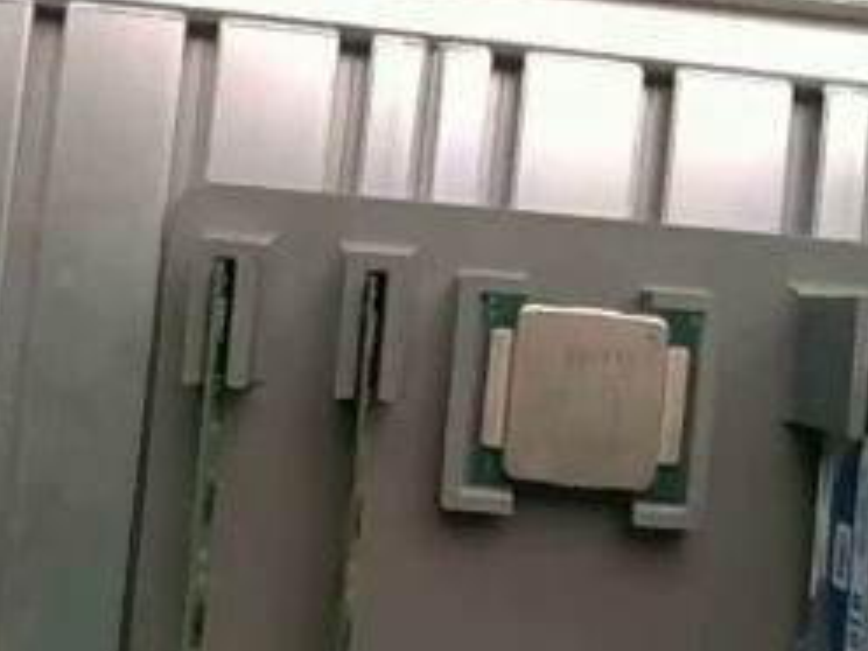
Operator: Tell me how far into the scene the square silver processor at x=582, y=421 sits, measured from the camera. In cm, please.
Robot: 33.5 cm or so.
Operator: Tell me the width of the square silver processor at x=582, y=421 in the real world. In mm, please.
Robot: About 38 mm, judging by the image.
